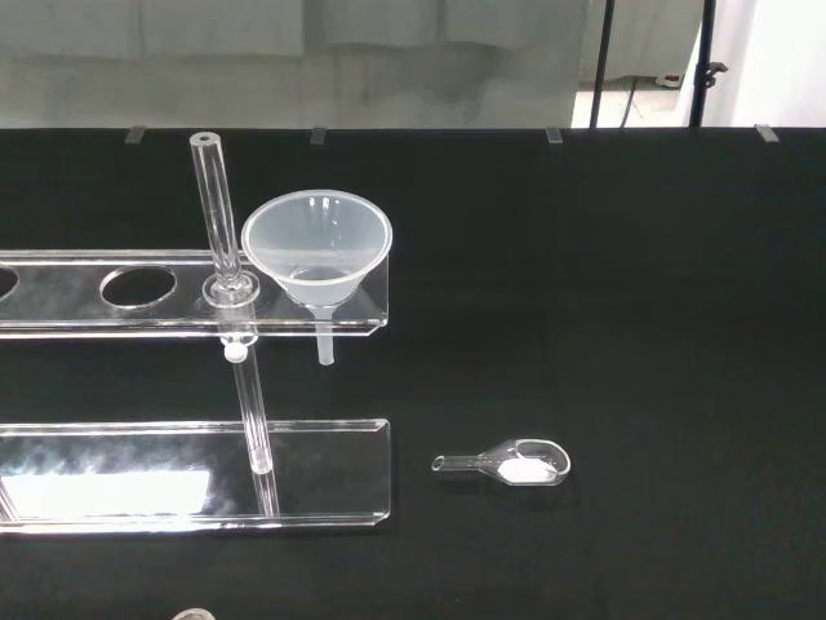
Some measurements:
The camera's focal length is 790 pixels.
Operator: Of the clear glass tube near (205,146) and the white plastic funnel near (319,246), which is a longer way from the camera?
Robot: white plastic funnel
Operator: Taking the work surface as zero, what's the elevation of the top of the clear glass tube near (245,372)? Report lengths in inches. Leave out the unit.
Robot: 5
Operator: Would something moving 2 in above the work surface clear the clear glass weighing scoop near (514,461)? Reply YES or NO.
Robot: YES.
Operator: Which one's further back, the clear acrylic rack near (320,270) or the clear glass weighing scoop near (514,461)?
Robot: clear glass weighing scoop
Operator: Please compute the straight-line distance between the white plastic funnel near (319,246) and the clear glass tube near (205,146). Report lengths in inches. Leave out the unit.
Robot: 4
